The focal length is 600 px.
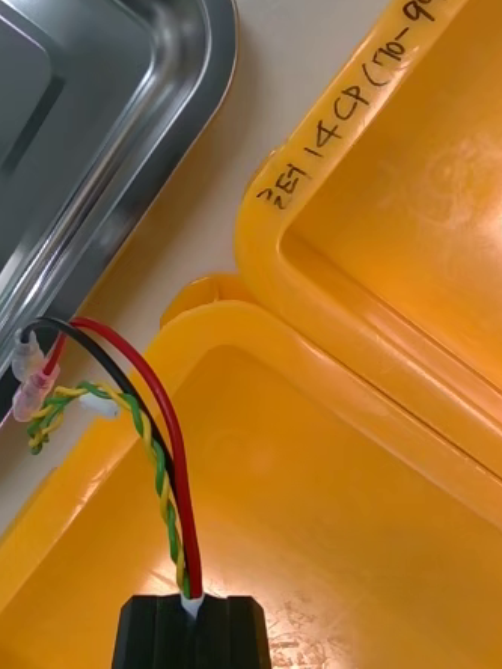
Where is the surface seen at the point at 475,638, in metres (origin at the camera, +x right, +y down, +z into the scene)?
(0.118, 0.160, 0.326)

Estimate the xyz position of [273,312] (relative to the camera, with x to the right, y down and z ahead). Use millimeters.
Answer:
(7, -7, 186)

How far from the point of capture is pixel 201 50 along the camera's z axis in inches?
7.64

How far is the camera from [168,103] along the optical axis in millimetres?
206

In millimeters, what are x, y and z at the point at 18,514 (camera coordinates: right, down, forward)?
(-85, 67, 213)

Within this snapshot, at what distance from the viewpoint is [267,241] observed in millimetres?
178

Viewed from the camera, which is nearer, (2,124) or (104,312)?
(2,124)

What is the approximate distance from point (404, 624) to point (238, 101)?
0.891 feet

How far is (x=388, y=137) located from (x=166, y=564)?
0.728 feet

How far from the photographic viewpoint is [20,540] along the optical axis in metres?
0.21

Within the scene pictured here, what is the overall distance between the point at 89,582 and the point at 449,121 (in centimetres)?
26.8

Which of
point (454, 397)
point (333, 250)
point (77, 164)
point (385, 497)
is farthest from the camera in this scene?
point (385, 497)

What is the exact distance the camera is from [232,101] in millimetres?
226

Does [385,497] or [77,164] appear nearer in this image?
[77,164]

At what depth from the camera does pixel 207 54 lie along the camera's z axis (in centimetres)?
19.2

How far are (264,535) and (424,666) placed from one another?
0.12 m

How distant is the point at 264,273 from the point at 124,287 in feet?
0.29

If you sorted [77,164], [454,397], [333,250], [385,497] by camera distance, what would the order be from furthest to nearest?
[385,497] > [333,250] > [77,164] > [454,397]

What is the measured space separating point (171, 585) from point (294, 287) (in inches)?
7.50

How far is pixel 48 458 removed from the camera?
27.2cm

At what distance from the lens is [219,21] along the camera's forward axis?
0.617 ft

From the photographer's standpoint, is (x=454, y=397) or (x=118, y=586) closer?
(x=454, y=397)

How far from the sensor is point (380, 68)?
164 millimetres
